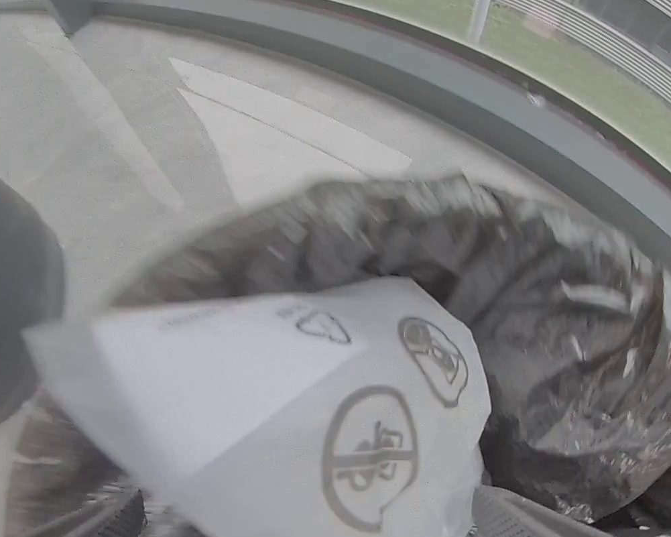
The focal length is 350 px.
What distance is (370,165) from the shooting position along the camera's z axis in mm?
390

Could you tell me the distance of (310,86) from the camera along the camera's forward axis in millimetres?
448

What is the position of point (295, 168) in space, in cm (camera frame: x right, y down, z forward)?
(-4.4, -11.5, 39.3)

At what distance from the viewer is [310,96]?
440 mm

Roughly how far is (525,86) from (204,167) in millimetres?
396

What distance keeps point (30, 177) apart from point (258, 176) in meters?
0.374

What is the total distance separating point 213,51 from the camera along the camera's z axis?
50.4 centimetres

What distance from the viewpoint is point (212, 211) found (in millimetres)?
376

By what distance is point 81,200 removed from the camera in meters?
0.386

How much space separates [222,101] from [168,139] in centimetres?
9.2

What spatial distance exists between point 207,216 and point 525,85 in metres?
0.401

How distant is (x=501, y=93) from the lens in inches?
14.54

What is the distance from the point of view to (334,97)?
43.7 centimetres

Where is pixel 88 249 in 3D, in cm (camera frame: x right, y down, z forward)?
(-29.5, -3.2, 35.9)

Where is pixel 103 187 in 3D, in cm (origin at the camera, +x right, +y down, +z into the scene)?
(-29.6, -11.4, 39.2)

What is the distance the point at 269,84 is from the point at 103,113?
264mm

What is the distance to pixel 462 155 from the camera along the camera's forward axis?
39.1cm

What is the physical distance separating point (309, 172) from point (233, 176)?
0.089 metres
